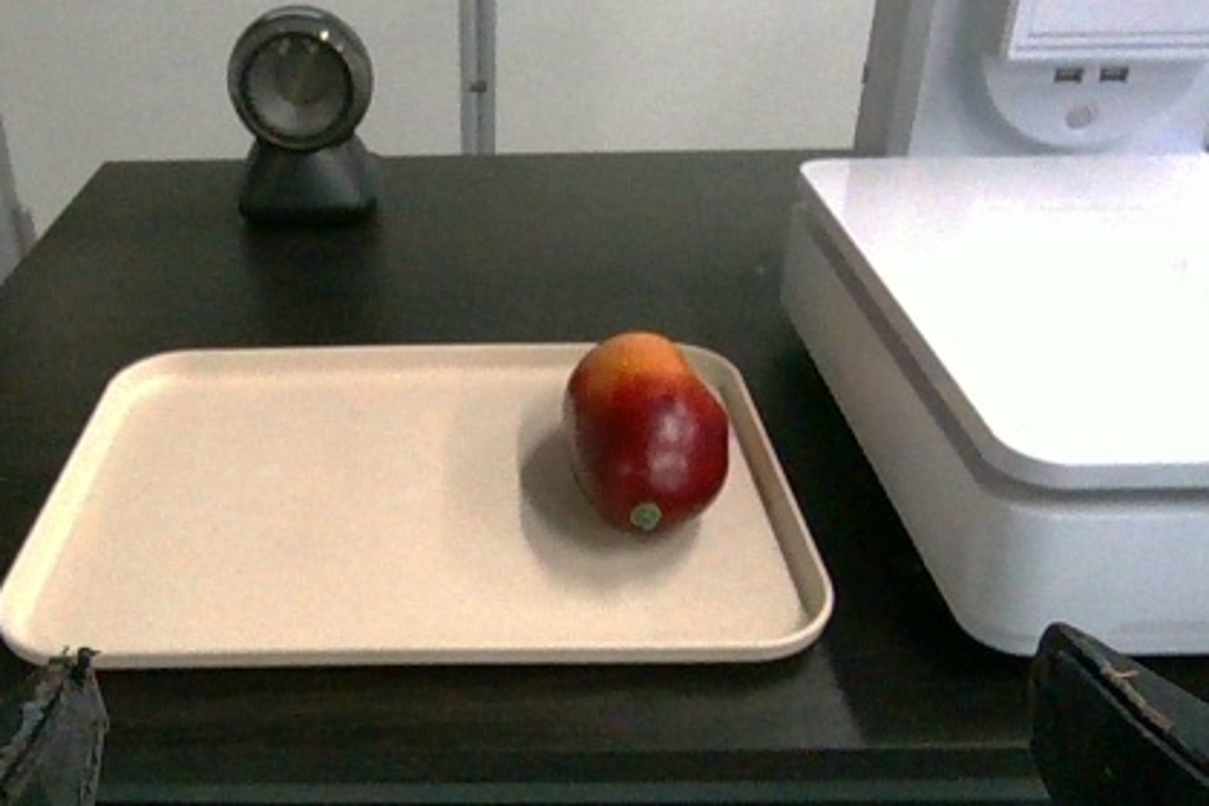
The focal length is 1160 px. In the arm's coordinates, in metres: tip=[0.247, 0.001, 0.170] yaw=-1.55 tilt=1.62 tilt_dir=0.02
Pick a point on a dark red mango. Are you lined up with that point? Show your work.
Dark red mango: pixel (649, 433)
Spot straight below the gripper: below the picture
Offset right in the picture ≈ 0.065 m
Offset up in the picture ≈ 0.297 m
Picture right, in the arm's axes = (cos(yaw), sin(yaw)) = (cos(-1.55), sin(-1.55)) = (0.021, -1.000)
Picture up, in the arm's axes = (-sin(yaw), cos(yaw)) = (1.000, 0.021)
Move = offset right × picture right + offset up × picture up = 0.065 × (0.021, -1.000) + 0.297 × (1.000, 0.021) = (0.298, -0.059) m
New position = tip + move = (0.247, 0.001) + (0.298, -0.059) = (0.545, -0.058) m
Distance to move = √(0.298² + (-0.059)²) = 0.304 m
Lined up (within 0.02 m)? 0.304 ≥ 0.02, so no
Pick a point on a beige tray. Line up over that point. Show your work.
Beige tray: pixel (312, 522)
Spot straight below the gripper: below the picture
Offset right in the picture ≈ -0.065 m
Offset up in the picture ≈ 0.317 m
Picture right, in the arm's axes = (cos(yaw), sin(yaw)) = (cos(-1.55), sin(-1.55)) = (0.021, -1.000)
Picture up, in the arm's axes = (-sin(yaw), cos(yaw)) = (1.000, 0.021)
Move = offset right × picture right + offset up × picture up = -0.065 × (0.021, -1.000) + 0.317 × (1.000, 0.021) = (0.316, 0.072) m
New position = tip + move = (0.247, 0.001) + (0.316, 0.072) = (0.563, 0.073) m
Distance to move = √(0.316² + 0.072²) = 0.324 m
Lined up before the move (within 0.02 m)? 0.324 ≥ 0.02, so no
